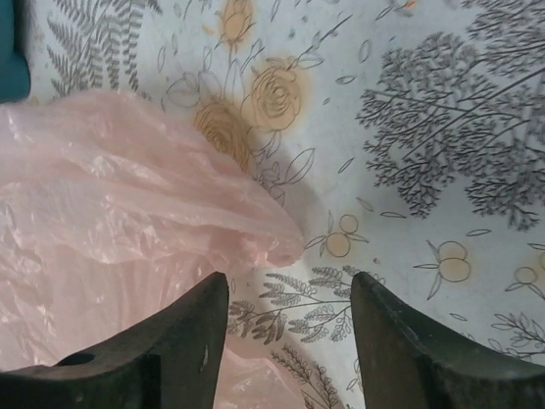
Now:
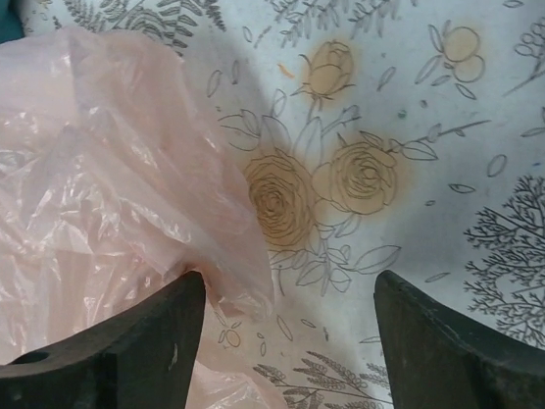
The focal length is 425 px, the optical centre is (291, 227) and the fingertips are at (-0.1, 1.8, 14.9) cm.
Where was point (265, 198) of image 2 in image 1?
[212, 143]
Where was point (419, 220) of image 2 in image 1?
[322, 119]
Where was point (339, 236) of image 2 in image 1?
[269, 156]
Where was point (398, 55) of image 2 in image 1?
out of view
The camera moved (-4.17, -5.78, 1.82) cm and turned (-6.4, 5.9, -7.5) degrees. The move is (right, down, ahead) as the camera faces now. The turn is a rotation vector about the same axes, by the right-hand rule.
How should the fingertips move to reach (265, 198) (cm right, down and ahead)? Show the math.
Match in image 1: (212, 143)
Lens distortion: small
Without the rotation = (212, 143) rotated by (6.4, -5.9, 7.5) degrees = (178, 77)
Parallax in y = 77 - 198 = -121 px
Pixels from centre = 77 - 227 = -150 px
Depth = (focal length * move down - pixels from centre * move ahead) / parallax = (425 * (-5.78) - (-150) * 1.82) / (-121) = (-2456.5 - (-273)) / (-121) = -2183.5 / (-121) = 18.0 cm
Right of the camera = (x - centre x) * depth / focal length = (265 - 291) * 18.0 / 425 = -1.1 cm
Down from the camera = (y - centre y) * depth / focal length = (198 - 227) * 18.0 / 425 = -1.2 cm
From the fingertips = (right, down, depth) - fingertips = (-1.1, -1.2, 18.0) - (-0.1, 1.8, 14.9) = (-1.0, -3.0, 3.1) cm
Would closing now pinch that exact spot? no
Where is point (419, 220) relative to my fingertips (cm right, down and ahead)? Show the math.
Match in image 1: (322, 119)
Lens distortion: small
Without the rotation = (322, 119) rotated by (6.4, -5.9, 7.5) degrees = (296, 70)
Parallax in y = 70 - 220 = -150 px
Pixels from centre = 70 - 227 = -157 px
Depth = (focal length * move down - pixels from centre * move ahead) / parallax = (425 * (-5.78) - (-157) * 1.82) / (-150) = (-2456.5 - (-285.74)) / (-150) = -2170.76 / (-150) = 14.5 cm
Right of the camera = (x - centre x) * depth / focal length = (419 - 291) * 14.5 / 425 = 4.4 cm
Down from the camera = (y - centre y) * depth / focal length = (220 - 227) * 14.5 / 425 = -0.2 cm
From the fingertips = (right, down, depth) - fingertips = (4.4, -0.2, 14.5) - (-0.1, 1.8, 14.9) = (4.5, -2.0, -0.4) cm
Would closing now pinch that exact spot? maybe
